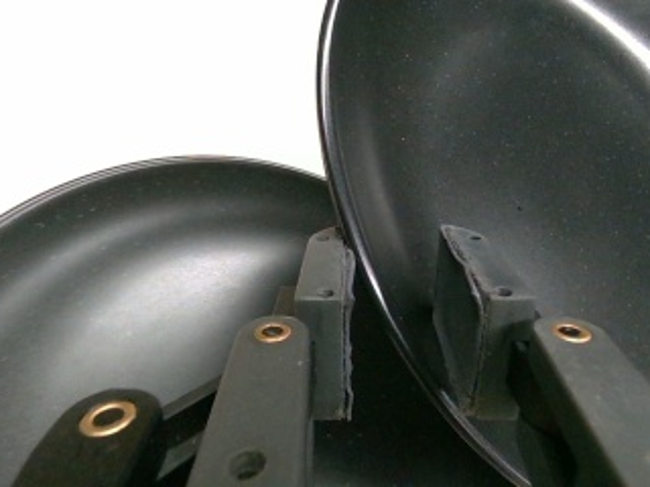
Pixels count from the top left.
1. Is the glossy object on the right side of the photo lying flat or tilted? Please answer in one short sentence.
It is tilted.
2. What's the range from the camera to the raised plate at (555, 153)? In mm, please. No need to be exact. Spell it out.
one hundred sixty-seven millimetres
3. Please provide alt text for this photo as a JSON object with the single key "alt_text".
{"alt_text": "Two glossy dark dishes against a white background, with dark gripper fingers in the foreground."}
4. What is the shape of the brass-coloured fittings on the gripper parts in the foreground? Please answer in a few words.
Round, ring-like
